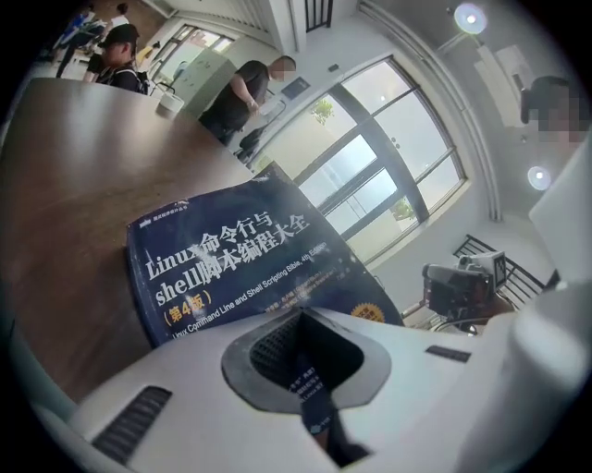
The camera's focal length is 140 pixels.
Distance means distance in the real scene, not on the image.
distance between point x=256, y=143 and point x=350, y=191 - 1.97 m
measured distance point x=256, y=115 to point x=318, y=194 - 1.88 m
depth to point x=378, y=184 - 2.59 m
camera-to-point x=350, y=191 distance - 2.71 m
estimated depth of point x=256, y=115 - 1.89 m
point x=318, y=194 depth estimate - 2.79 m
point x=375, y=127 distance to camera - 2.14 m
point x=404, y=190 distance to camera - 2.57 m
